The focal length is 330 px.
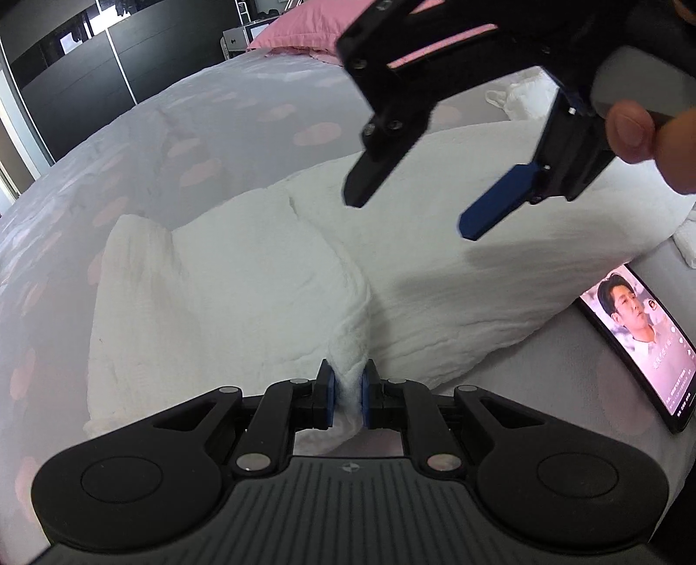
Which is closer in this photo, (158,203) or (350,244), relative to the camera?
(350,244)

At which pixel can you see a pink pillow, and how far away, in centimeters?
(296, 37), 78.2 centimeters

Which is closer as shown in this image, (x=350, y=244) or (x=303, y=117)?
(x=350, y=244)

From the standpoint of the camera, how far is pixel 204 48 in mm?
1606

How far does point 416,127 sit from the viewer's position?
0.109 metres

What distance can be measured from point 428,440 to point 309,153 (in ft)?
1.277

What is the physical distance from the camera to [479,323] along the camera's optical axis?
18.5 cm

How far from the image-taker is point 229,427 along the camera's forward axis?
7.8 centimetres

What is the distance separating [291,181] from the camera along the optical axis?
1.006 feet

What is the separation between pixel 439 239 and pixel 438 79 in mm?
142

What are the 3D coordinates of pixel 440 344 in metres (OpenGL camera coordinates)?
(0.050, -0.031, -0.180)

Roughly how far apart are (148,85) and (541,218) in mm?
2432

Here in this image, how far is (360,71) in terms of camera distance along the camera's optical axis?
90 mm

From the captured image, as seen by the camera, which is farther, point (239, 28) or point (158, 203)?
point (239, 28)

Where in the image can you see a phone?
(643, 343)

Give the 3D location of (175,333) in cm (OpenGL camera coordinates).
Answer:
(-12.8, -3.2, -20.9)

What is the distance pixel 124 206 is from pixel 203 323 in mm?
348

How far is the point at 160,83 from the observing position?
1.596 metres

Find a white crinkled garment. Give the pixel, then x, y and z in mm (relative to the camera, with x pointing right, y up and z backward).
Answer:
(435, 270), at (53, 12, -201)

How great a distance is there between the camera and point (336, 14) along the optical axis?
2.159ft
